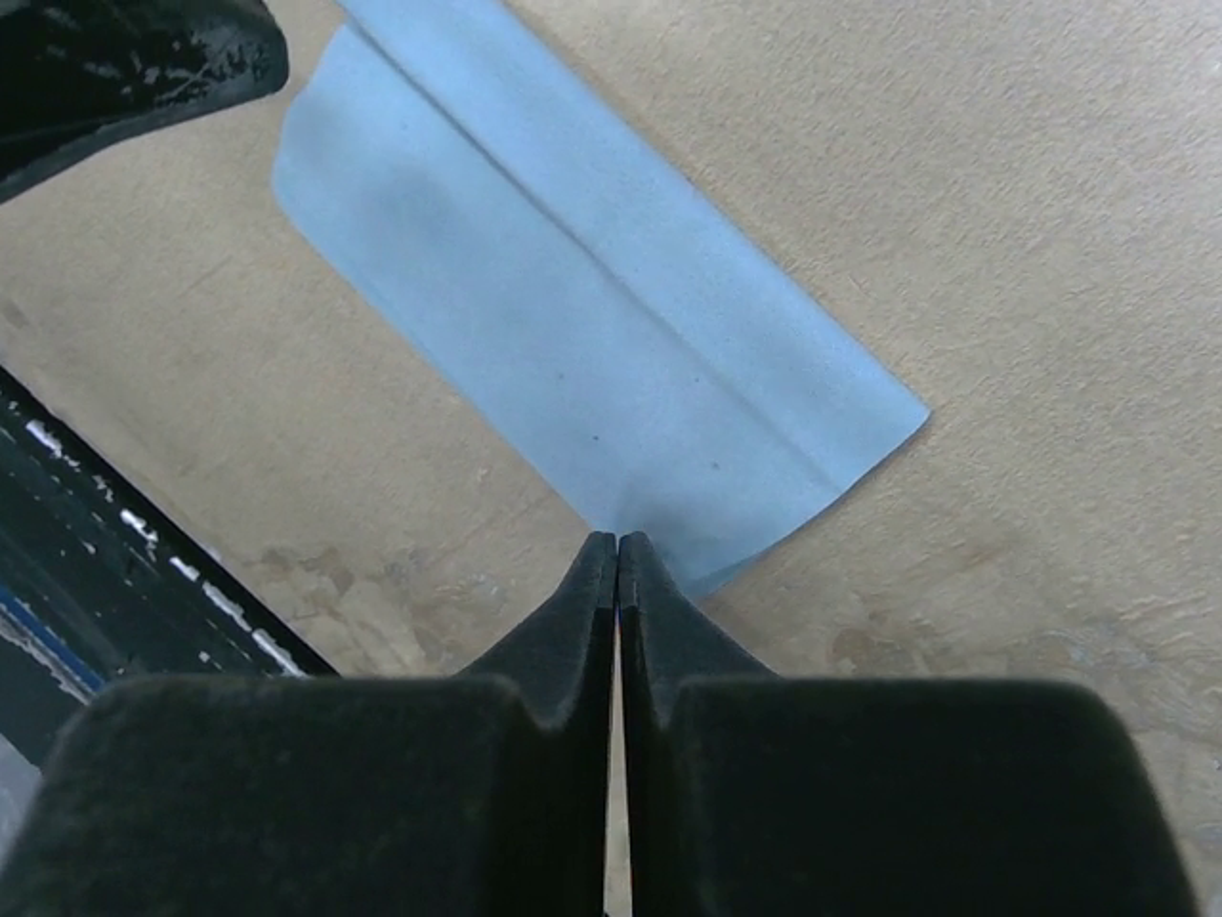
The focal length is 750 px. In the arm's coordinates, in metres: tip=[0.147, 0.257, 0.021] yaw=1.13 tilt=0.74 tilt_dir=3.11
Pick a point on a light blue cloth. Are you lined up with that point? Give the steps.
Light blue cloth: at (697, 409)
Where the gripper would land if lowered vertically: (636, 531)
Error right in the picture ≈ 0.014 m
Error up in the picture ≈ 0.027 m
Picture right, in the arm's axes = (cos(yaw), sin(yaw)) = (cos(1.13), sin(1.13)) = (0.427, 0.904)
Picture up, in the arm's axes = (-sin(yaw), cos(yaw)) = (-0.904, 0.427)
Move = error right × picture right + error up × picture up = 0.014 × (0.427, 0.904) + 0.027 × (-0.904, 0.427) = (-0.018, 0.024) m
Target = tip + move = (0.147, 0.257) + (-0.018, 0.024) = (0.129, 0.281) m
Length of the move = √((-0.018)² + 0.024²) = 0.030 m
Lined up (within 0.02 m)? 0.030 ≥ 0.02, so no
